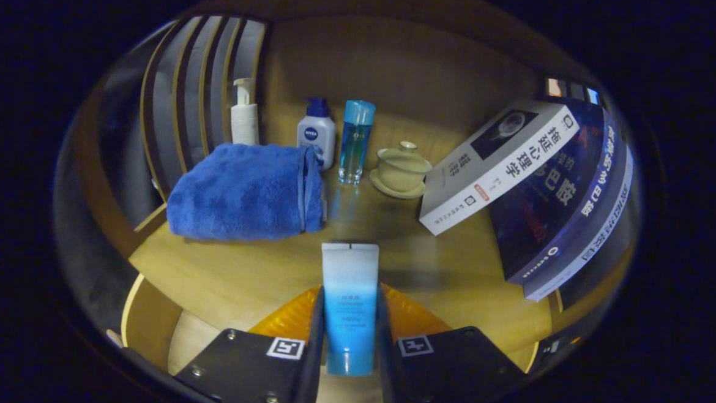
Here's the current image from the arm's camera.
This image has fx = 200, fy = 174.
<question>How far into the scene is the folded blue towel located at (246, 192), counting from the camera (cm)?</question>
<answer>That's 15.7 cm.</answer>
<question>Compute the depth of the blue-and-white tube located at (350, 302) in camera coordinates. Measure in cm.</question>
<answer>11.4 cm or so.</answer>
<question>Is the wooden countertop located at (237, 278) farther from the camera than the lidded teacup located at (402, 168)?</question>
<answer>No.</answer>
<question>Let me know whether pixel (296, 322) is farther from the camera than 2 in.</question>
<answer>Yes.</answer>
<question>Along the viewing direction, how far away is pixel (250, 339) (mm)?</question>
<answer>It's roughly 55 mm from the lens.</answer>
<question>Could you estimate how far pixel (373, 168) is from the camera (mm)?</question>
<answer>Approximately 357 mm.</answer>
